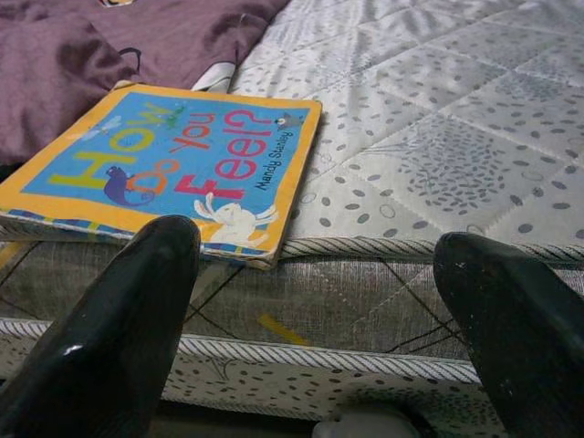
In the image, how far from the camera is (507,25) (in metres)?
0.41

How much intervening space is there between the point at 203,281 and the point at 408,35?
0.36 metres

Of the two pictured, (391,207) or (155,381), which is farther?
(391,207)

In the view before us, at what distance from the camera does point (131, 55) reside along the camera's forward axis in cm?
39.2

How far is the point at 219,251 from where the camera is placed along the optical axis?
7.87 inches

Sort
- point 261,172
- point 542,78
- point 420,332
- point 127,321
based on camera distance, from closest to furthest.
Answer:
point 127,321 → point 420,332 → point 261,172 → point 542,78

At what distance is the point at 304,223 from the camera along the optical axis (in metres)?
0.23

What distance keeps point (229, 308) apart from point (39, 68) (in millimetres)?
255

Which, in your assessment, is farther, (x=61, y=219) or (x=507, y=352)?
(x=61, y=219)

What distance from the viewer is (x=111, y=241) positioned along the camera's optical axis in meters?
0.21

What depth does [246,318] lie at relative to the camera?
0.22 metres

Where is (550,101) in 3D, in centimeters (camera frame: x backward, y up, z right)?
(-28.5, 9.1, 19.8)

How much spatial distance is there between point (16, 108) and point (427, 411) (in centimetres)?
37.3

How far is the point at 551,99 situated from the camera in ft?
0.94

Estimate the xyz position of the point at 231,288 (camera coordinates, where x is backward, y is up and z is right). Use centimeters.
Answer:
(-21.6, -4.0, -3.6)

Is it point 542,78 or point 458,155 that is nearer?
point 458,155

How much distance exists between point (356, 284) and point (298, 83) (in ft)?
0.76

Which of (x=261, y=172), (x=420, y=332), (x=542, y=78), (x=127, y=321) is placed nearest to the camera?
(x=127, y=321)

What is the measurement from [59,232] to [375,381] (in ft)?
0.69

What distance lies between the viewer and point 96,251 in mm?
224

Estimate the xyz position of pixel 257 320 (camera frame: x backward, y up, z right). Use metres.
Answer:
(-0.223, -0.061, -0.021)

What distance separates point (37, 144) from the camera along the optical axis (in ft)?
0.91

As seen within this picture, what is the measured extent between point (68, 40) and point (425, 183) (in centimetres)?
32.4
